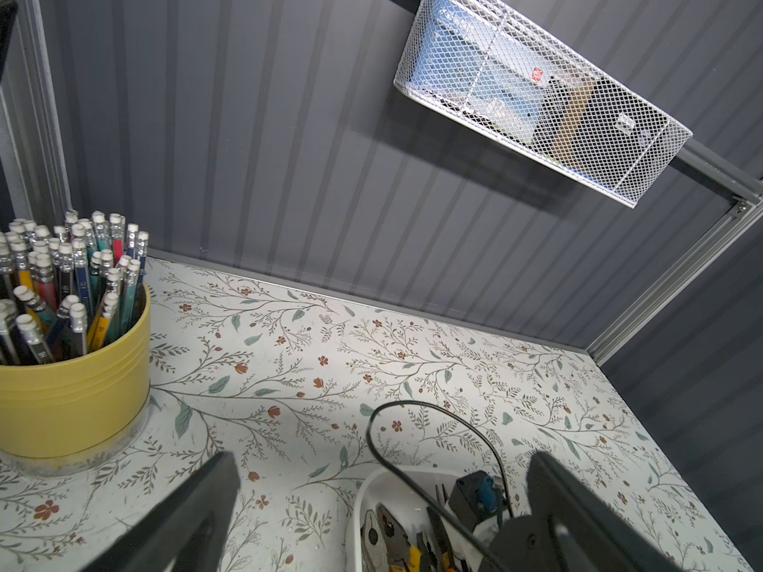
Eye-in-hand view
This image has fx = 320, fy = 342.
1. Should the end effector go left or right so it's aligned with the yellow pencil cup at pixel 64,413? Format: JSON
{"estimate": "left"}
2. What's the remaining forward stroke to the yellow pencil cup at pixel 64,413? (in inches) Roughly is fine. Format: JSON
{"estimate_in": 4}
